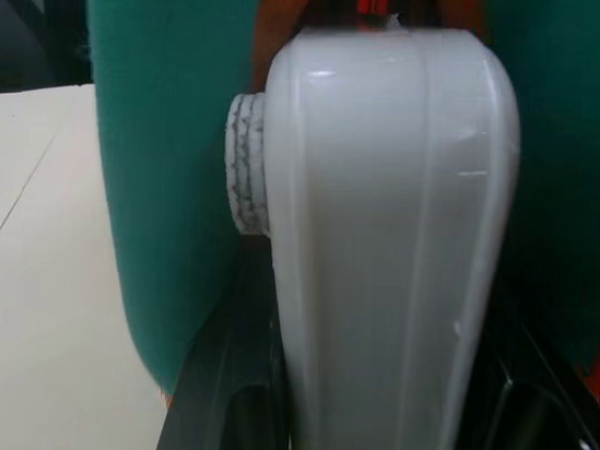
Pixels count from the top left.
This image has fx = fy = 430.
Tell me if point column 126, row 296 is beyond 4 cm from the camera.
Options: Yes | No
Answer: Yes
